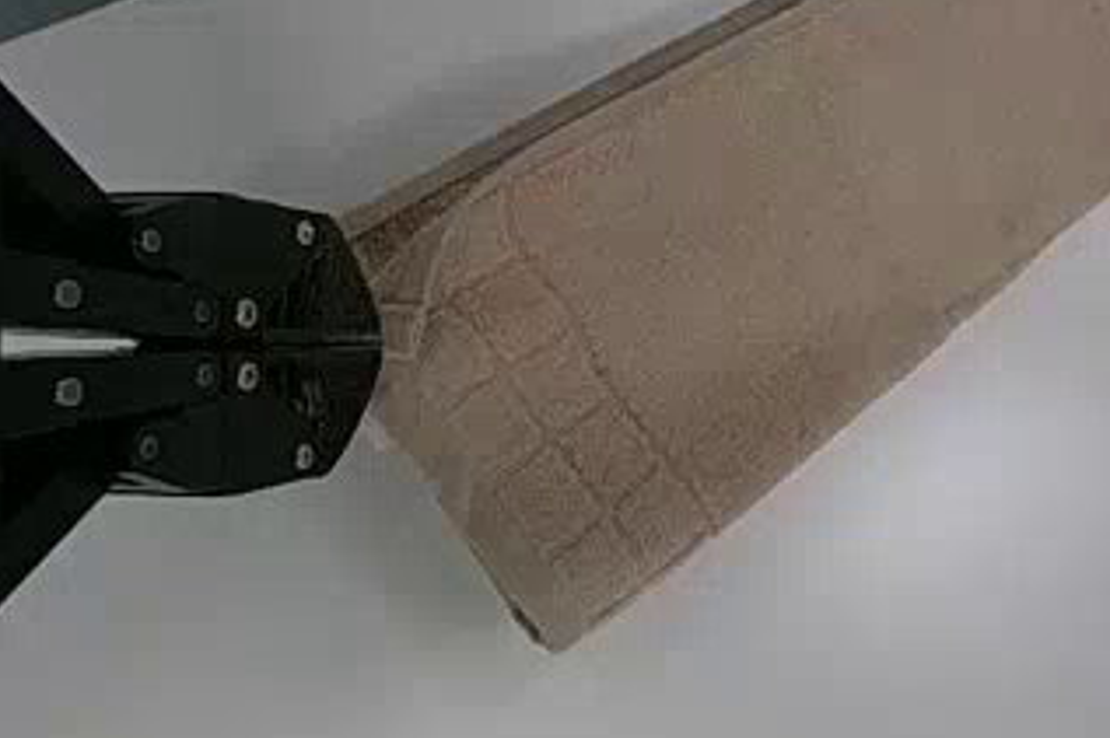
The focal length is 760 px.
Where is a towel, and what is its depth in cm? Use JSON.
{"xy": [793, 239], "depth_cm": 30.9}
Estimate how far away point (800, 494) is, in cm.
31.6
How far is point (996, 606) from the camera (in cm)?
36.4
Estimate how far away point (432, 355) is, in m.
0.245
